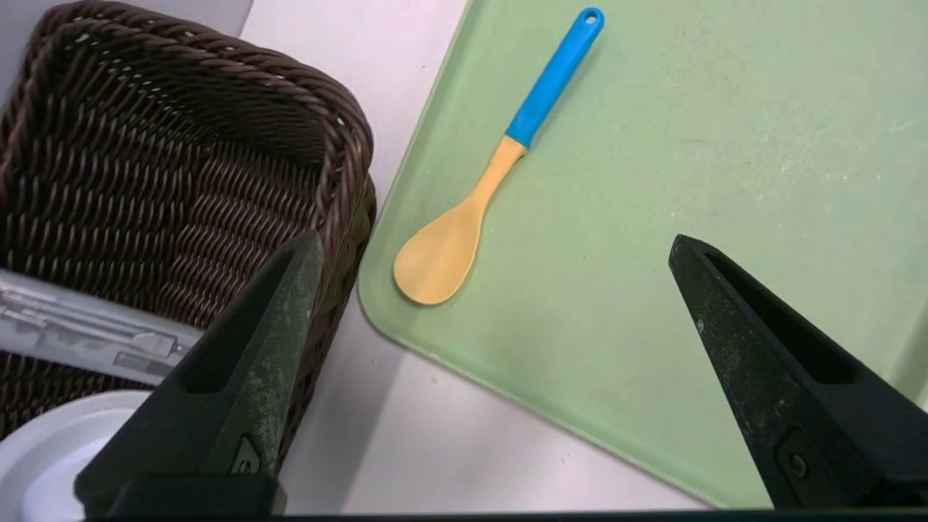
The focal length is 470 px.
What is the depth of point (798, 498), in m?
0.077
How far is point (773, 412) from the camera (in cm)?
8.2
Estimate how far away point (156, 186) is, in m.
0.299
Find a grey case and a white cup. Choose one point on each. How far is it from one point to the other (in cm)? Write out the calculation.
Grey case: at (88, 329), depth: about 24.0 cm
White cup: at (43, 449), depth: about 25.1 cm
Difference across the image: about 7.4 cm
Depth difference = 25.1 - 24.0 = 1.1 cm
Distance = sqrt(difference across the image^2 + depth difference^2) = sqrt(7.4^2 + 1.1^2) = 7.5 cm
